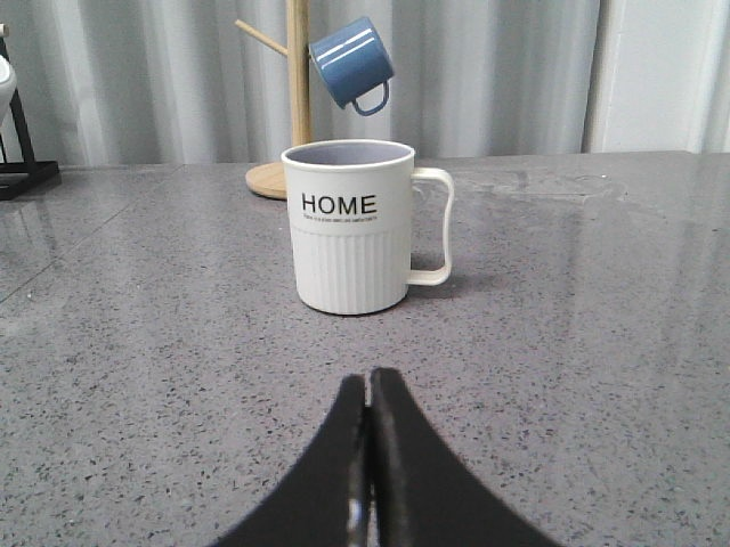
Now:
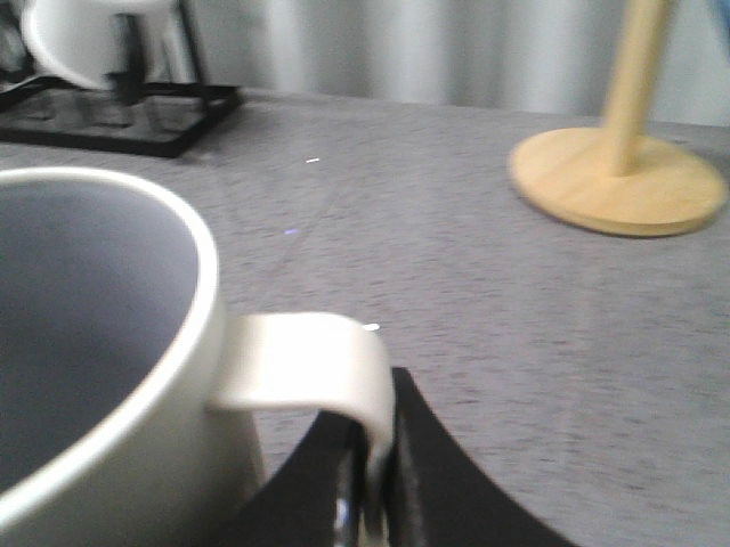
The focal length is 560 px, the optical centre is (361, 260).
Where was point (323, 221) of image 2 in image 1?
[123, 213]
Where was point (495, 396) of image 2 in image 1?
[220, 252]
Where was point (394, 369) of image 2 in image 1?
moved
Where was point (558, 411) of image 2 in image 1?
[251, 251]
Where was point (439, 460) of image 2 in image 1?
on the gripper
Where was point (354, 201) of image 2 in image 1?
[145, 204]
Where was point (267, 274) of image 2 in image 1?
[86, 234]
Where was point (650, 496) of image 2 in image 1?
[286, 264]
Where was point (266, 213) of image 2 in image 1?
[83, 214]
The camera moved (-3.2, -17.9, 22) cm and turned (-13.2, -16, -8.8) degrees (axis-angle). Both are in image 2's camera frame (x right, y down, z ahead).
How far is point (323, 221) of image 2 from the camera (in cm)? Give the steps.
Same point in image 1: (123, 213)
Lens distortion: small
Corrected for the turn = (123, 213) rotated by (13.2, 16, 8.8) degrees = (304, 62)
Shift in y = 62 − 221 = -159 px
Pixels from centre = 62 − 260 = -198 px
Depth = (focal length × move down − pixels from centre × move ahead) / shift = (560 × (-17.9) − (-198) × 22) / (-159) = (-10024 − (-4356)) / (-159) = -5668 / (-159) = 35.6 cm
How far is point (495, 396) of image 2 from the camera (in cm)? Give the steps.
Same point in image 1: (220, 252)
Lens distortion: small
Corrected for the turn = (220, 252) rotated by (13.2, 16, 8.8) degrees = (390, 112)
Shift in y = 112 − 396 = -284 px
Pixels from centre = 112 − 260 = -148 px
Depth = (focal length × move down − pixels from centre × move ahead) / shift = (560 × (-17.9) − (-148) × 22) / (-284) = (-10024 − (-3256)) / (-284) = -6768 / (-284) = 23.8 cm
